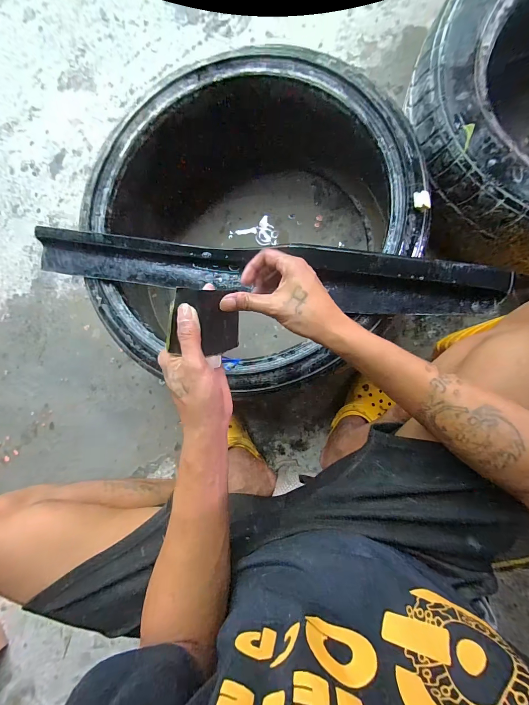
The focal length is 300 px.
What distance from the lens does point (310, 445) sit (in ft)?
2.366

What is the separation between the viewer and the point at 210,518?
1.070 feet

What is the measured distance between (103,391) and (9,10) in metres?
1.241

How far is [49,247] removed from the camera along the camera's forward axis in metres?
0.568

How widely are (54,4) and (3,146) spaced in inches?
17.87

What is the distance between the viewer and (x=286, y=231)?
0.760m

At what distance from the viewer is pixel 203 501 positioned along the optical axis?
0.323 m

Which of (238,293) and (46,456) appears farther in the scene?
(46,456)

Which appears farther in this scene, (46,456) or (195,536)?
(46,456)

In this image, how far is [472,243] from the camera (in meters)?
0.551

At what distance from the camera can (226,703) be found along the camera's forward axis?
0.192 metres

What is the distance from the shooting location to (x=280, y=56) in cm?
52.6

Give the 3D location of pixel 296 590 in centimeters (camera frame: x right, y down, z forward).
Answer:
(3.0, 22.4, 28.6)

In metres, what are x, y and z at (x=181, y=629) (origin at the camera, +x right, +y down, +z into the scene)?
(-0.083, 0.279, 0.307)

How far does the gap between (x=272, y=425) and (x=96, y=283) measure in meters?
0.482

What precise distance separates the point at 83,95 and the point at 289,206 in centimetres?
70.6

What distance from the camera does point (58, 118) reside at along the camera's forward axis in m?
0.896

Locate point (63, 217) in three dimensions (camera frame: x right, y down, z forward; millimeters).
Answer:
(-587, -392, 889)

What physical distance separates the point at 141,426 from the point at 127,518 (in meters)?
0.383

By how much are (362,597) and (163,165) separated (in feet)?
2.735

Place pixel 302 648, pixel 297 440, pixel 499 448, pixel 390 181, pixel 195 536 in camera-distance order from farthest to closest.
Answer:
pixel 297 440 → pixel 390 181 → pixel 195 536 → pixel 499 448 → pixel 302 648

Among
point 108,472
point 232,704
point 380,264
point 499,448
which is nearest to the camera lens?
point 232,704

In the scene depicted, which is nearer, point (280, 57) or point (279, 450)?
point (280, 57)
